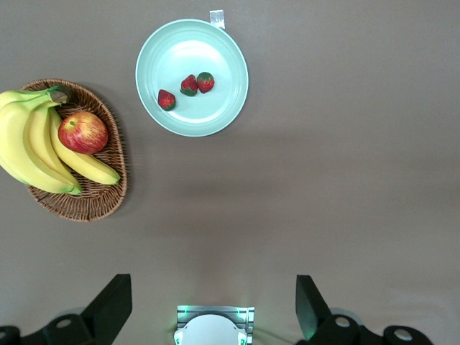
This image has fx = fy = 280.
Operator: From the jaws, how far left or right is the plate at <185, 47> in inches? No need to be exact. Format: JSON Positive means right.
Robot: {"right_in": -3}
Operator: What's the remaining forward stroke to the plate at <185, 47> in inches? No need to be exact. Format: JSON
Robot: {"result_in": 14}
Operator: What is the two-direction offset between the gripper axis and the small red strawberry at <205, 79> in inches? No need to be exact. Format: JSON Use signs: + is right and up.
Robot: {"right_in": -1, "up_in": 8}
Operator: In camera terms, does the TCP go up or down to point at the plate at <185, 47>? Format: JSON
Robot: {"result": "up"}
